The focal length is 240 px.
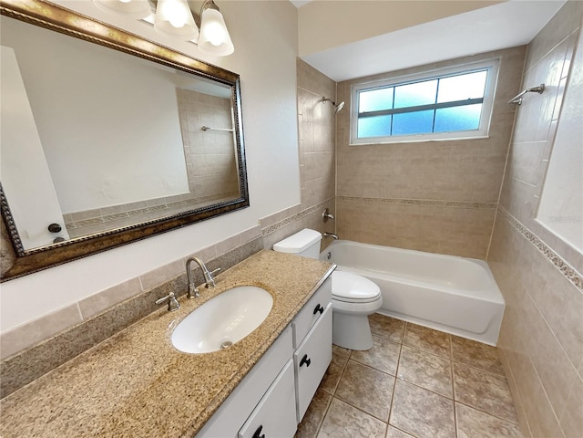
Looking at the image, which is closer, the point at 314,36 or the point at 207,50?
the point at 207,50

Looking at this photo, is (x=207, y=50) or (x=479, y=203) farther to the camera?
(x=479, y=203)

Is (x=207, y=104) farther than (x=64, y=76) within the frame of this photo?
Yes

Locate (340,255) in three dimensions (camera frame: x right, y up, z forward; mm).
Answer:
(568, -420, 2756)

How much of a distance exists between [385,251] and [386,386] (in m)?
1.38

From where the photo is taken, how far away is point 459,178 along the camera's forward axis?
215cm

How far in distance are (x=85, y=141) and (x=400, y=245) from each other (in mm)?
2645

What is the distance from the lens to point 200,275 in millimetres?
1161

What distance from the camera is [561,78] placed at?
1.19 metres

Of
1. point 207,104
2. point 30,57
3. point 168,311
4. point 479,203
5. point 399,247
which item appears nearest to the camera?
point 30,57

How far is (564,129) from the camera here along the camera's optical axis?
1.12 m

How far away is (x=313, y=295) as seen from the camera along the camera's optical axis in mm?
1121

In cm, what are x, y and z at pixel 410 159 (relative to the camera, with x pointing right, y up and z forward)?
(116, 58, 230)

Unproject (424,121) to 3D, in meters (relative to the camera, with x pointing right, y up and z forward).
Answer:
(1.27, 0.92, 2.24)

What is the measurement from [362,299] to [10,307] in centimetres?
163

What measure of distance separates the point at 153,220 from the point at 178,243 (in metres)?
0.16

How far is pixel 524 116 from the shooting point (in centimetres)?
167

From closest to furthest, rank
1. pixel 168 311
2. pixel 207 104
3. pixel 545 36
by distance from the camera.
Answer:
pixel 168 311, pixel 207 104, pixel 545 36

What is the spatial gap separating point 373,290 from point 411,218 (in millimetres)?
1098

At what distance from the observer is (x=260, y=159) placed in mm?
1496

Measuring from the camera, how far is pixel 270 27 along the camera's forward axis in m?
1.47

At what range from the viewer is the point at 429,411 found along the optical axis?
52.4 inches

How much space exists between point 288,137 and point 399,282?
1.49 m
